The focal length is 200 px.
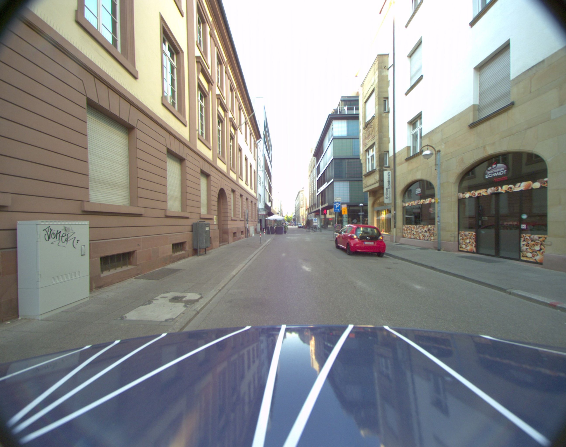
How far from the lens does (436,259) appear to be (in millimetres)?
8138

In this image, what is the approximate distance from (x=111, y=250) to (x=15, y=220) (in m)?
1.71

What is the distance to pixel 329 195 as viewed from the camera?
32040 millimetres

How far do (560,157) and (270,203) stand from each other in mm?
44910

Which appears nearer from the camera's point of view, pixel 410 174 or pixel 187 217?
pixel 187 217

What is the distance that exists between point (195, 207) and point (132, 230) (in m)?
3.78

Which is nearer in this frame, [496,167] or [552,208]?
[552,208]

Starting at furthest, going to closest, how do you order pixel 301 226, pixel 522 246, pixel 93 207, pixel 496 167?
pixel 301 226 → pixel 496 167 → pixel 522 246 → pixel 93 207

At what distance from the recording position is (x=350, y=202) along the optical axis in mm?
29049

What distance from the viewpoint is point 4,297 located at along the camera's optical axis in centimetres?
286

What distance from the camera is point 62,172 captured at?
364 cm

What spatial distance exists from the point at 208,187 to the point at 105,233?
258 inches

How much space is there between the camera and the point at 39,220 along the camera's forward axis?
3.33 m

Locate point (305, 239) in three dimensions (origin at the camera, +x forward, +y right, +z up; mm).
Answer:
(19015, 2037, -1282)

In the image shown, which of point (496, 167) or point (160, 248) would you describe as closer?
point (160, 248)

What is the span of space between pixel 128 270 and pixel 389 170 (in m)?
15.0

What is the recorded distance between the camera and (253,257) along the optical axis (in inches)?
374

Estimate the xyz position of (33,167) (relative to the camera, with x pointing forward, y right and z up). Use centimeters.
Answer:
(324, -410, 95)

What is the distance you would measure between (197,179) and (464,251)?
39.3 feet

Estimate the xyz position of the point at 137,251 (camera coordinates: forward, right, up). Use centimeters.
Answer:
(540, -400, -70)

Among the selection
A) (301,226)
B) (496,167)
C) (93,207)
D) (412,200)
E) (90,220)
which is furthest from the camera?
(301,226)

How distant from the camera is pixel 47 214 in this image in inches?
135

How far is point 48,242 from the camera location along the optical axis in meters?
3.10
